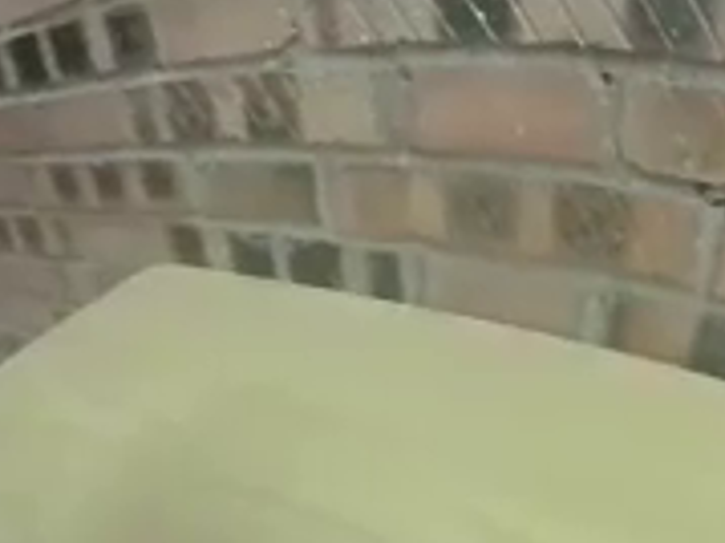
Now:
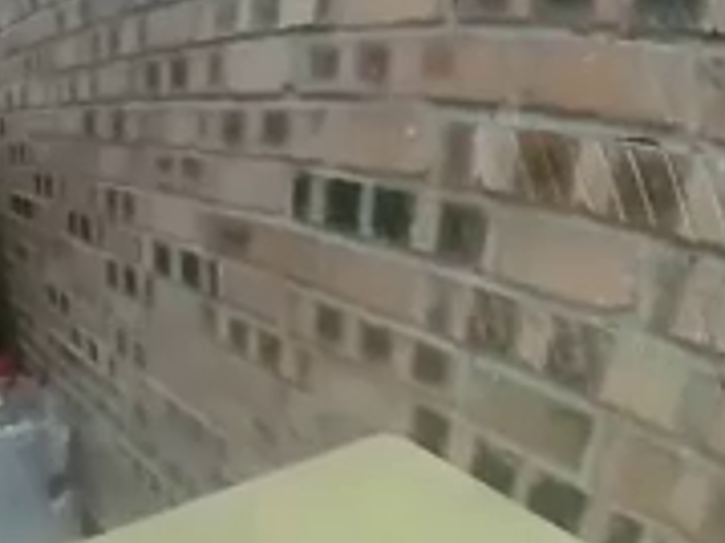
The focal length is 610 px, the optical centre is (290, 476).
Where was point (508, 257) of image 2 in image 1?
[176, 41]
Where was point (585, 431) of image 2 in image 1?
[309, 181]
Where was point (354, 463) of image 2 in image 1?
[116, 300]
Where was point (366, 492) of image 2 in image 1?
[126, 319]
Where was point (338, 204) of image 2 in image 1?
[24, 62]
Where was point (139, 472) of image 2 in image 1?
out of view
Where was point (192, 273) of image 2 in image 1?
out of view
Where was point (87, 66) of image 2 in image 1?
out of view
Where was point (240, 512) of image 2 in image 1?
[9, 383]
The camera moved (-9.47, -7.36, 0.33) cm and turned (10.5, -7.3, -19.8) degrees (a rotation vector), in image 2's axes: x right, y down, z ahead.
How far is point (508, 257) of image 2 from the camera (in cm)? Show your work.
Match in image 1: (176, 41)
Lens distortion: too large to triangulate
Depth ~ 42.4 cm
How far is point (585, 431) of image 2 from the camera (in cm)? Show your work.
Match in image 1: (309, 181)
Lens distortion: too large to triangulate
Depth ~ 42.0 cm
